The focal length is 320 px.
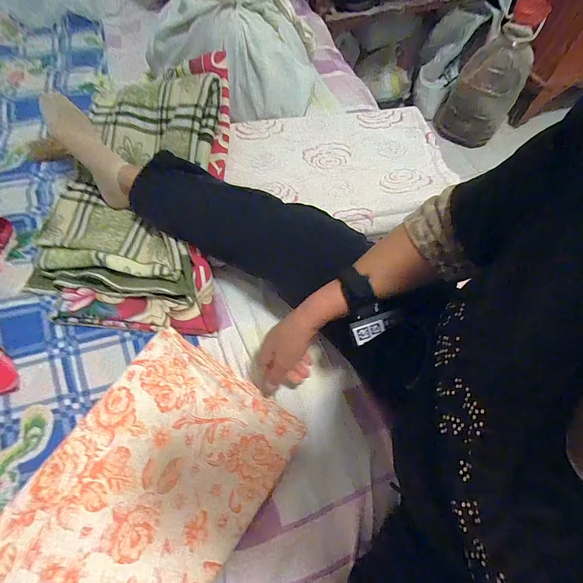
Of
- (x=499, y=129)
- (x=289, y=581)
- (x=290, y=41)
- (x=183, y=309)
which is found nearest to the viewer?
(x=289, y=581)

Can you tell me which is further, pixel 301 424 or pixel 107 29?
pixel 107 29

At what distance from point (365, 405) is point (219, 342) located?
0.26 m

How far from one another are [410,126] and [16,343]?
864mm

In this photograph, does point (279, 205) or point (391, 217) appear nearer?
point (279, 205)

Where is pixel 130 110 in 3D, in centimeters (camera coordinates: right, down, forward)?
(-32.3, -36.3, 64.2)

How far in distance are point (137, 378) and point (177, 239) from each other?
0.24 m

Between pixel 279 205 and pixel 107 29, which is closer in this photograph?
pixel 279 205

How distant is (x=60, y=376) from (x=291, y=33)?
30.74 inches

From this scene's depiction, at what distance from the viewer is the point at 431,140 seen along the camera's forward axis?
26.21 inches

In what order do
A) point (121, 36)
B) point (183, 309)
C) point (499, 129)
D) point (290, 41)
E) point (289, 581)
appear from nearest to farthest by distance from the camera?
point (289, 581), point (183, 309), point (290, 41), point (121, 36), point (499, 129)

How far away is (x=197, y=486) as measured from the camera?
17.29 inches

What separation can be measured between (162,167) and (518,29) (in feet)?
5.83

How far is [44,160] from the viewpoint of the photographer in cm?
70.8

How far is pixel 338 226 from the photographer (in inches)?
18.84

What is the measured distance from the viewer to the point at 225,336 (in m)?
0.54

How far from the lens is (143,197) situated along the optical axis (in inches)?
22.12

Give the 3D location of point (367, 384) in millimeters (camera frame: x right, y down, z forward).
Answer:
(120, 147, 507)

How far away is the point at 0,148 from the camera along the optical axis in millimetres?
732

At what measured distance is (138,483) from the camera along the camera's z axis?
444 mm

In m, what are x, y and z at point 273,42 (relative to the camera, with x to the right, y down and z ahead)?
(-0.034, -0.485, 0.623)

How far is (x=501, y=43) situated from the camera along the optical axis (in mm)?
1469

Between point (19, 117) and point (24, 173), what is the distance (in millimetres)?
203
